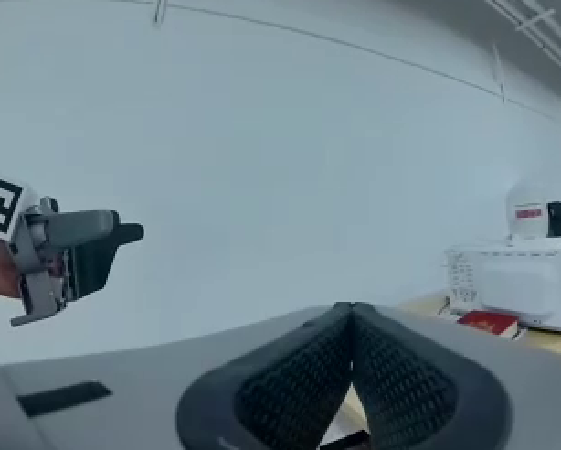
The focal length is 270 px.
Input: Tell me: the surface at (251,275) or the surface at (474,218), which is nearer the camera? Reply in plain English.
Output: Comparing how far the surface at (251,275) and the surface at (474,218) are from the camera, the nearer is the surface at (251,275).
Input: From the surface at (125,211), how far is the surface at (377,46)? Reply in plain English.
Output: The distance from the surface at (125,211) to the surface at (377,46) is 1.56 m.
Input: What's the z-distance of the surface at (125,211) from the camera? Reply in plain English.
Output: The surface at (125,211) lies at roughly 1.03 m from the camera.
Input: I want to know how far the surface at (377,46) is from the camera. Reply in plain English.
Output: In camera coordinates, the surface at (377,46) has a depth of 1.35 m.
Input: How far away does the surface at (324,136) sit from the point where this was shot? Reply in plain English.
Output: The surface at (324,136) is at a depth of 1.25 m.
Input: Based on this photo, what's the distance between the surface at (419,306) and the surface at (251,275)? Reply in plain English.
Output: The straight-line distance between the surface at (419,306) and the surface at (251,275) is 0.72 m.
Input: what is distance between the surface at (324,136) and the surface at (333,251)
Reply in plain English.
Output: The straight-line distance between the surface at (324,136) and the surface at (333,251) is 0.54 m.
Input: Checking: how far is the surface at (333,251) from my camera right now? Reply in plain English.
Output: The range from the camera to the surface at (333,251) is 1.26 m.
